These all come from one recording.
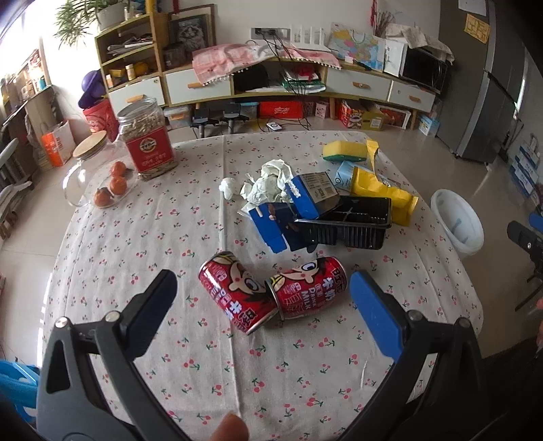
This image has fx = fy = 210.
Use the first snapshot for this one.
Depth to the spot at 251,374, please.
17.5 centimeters

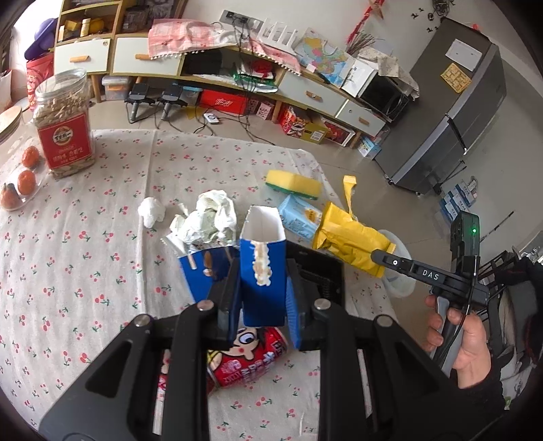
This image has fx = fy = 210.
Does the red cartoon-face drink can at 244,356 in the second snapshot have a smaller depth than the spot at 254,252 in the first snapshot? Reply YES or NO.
YES

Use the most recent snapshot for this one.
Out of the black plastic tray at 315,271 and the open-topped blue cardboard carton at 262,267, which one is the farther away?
the black plastic tray

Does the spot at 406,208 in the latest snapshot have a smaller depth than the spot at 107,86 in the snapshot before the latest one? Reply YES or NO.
NO

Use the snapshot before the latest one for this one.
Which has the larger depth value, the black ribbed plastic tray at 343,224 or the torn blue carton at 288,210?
the torn blue carton

